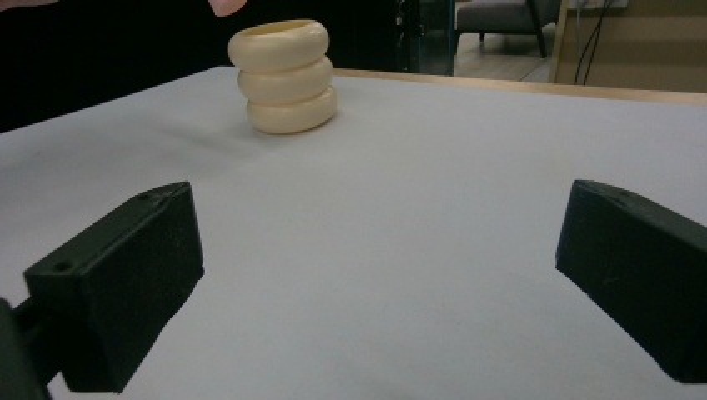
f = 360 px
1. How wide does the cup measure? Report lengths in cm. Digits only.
9.6
